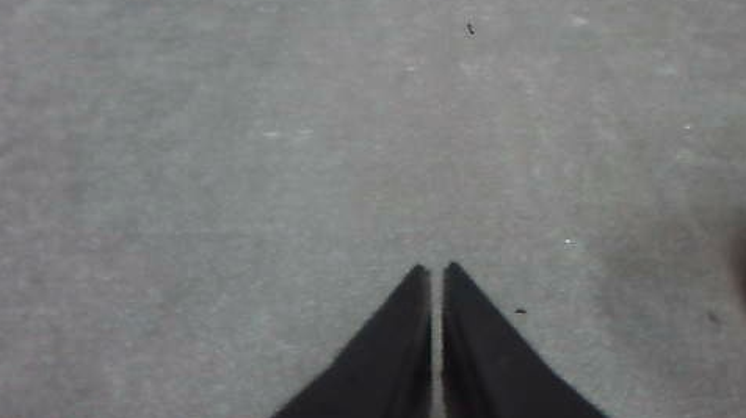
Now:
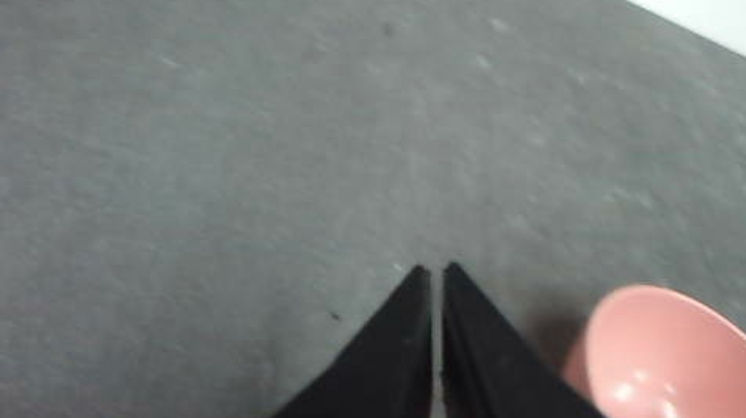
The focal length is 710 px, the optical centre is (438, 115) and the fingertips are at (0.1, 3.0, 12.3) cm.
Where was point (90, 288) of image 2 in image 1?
[264, 362]
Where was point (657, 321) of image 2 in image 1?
out of view
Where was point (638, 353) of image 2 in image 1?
out of view
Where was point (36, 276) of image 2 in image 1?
[210, 367]
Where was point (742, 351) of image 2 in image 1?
out of view
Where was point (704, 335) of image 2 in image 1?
out of view
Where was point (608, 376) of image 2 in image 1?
out of view
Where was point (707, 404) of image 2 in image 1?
out of view
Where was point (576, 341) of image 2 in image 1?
out of view
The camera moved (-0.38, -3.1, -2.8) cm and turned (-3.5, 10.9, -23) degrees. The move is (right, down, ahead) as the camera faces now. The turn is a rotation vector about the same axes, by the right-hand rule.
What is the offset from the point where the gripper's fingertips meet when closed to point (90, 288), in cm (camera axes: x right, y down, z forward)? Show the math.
In image 1: (264, 362)
Lens distortion: small
Corrected for the turn = (264, 362) rotated by (3.5, -10.9, 23) degrees = (37, 213)
Shift in y = 213 − 288 = -75 px
Pixels from centre = 213 − 115 = 98 px
Depth = (focal length × move down − pixels from centre × move ahead) / shift = (710 × (-3.1) − 98 × (-2.8)) / (-75) = (-2201 − (-274.4)) / (-75) = -1926.6 / (-75) = 25.7 cm
Right of the camera = (x − centre x) × depth / focal length = (90 − 438) × 25.7 / 710 = -12.6 cm
Down from the camera = (y − centre y) × depth / focal length = (288 − 115) × 25.7 / 710 = 6.3 cm
Offset = (right, down, depth) − fingertips = (-12.6, 6.3, 25.7) − (0.1, 3.0, 12.3) = (-12.7, 3.3, 13.4) cm
Is that point where the fingertips would close? no
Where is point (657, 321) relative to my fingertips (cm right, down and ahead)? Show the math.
In image 1: out of view, so can't triangulate
Estimated depth ≈ 32.0 cm
Right of the camera = (x − centre x) × depth / focal length = (657 − 438) × 32.0 / 710 = 9.9 cm
Down from the camera = (y − centre y) × depth / focal length = (321 − 115) × 32.0 / 710 = 9.3 cm
Offset = (right, down, depth) − fingertips = (9.9, 9.3, 32.0) − (0.1, 3.0, 12.3) = (9.8, 6.3, 19.7) cm
Is that point where the fingertips would close? no
